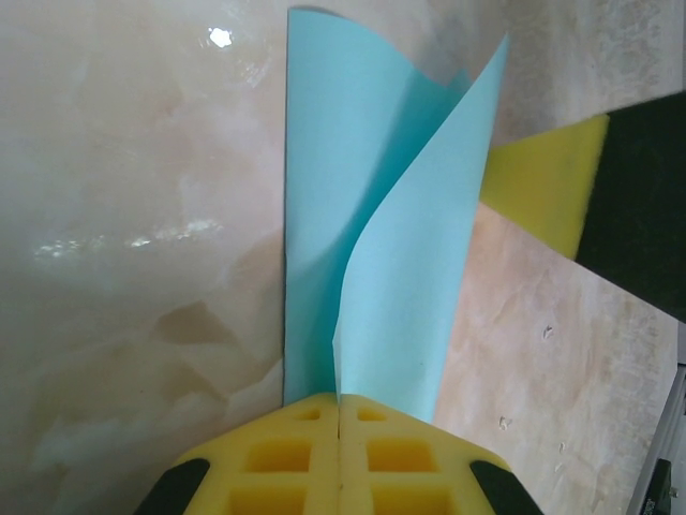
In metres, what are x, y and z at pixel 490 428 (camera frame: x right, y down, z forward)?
(0.059, 0.064, 0.160)

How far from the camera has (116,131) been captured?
0.065 metres

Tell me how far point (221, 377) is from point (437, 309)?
0.220 feet

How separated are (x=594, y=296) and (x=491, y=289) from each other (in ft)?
0.458

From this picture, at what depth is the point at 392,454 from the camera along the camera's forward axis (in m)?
0.071

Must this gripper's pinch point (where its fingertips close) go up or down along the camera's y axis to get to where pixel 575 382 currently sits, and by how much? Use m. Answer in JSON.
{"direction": "down", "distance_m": 0.033}

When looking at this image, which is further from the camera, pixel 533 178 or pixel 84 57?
pixel 533 178

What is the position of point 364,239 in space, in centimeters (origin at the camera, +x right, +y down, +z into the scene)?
(0.7, -0.5, 10.3)

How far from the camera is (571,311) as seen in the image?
8.77 inches

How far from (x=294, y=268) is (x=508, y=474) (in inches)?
2.11

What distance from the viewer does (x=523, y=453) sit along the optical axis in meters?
0.184

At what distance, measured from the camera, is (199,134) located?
0.245 ft

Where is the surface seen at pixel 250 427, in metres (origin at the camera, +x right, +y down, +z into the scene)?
(-0.015, 0.029, 0.074)

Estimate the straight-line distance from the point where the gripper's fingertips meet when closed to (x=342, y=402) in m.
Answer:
0.011

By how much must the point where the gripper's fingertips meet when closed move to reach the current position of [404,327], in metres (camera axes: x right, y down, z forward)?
(0.018, -0.016, 0.020)

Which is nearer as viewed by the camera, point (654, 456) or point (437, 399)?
point (437, 399)

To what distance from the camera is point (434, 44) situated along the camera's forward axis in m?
0.124

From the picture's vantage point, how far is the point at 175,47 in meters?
0.071

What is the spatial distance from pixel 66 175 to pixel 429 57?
10.2cm

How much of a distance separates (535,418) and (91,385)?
7.45 inches

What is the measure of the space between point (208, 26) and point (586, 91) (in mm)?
226

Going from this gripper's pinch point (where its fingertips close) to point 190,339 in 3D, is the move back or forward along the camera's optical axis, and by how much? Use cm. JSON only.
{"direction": "back", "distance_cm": 1.8}

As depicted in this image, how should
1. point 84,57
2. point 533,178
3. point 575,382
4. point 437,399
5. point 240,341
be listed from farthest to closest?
point 575,382 > point 437,399 > point 533,178 > point 240,341 > point 84,57

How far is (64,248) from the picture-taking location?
0.061m

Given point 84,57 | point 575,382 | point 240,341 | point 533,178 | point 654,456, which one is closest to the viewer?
point 84,57

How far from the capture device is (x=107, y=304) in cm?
6.6

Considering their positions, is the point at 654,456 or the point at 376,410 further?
the point at 654,456
